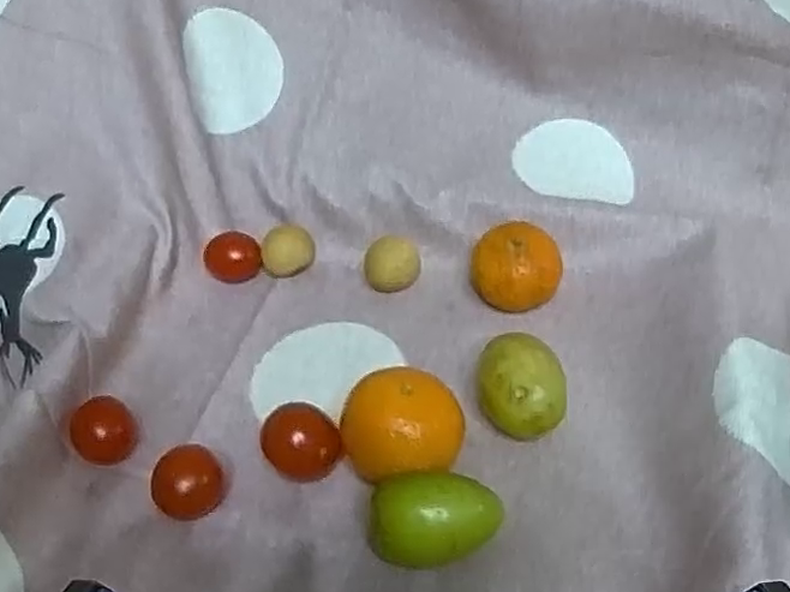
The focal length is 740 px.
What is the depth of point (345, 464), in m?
0.289
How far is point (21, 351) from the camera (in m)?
0.303
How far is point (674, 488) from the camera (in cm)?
25.6
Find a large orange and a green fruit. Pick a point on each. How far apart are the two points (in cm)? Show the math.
Large orange: at (402, 420), depth ≈ 26.3 cm
Green fruit: at (429, 518), depth ≈ 24.3 cm
Difference across the image ≈ 3.3 cm
Depth difference = 26.3 − 24.3 = 2.0 cm
Straight-line distance = √(difference across the image² + depth difference²) = √(3.3² + 2.0²) = 3.9 cm
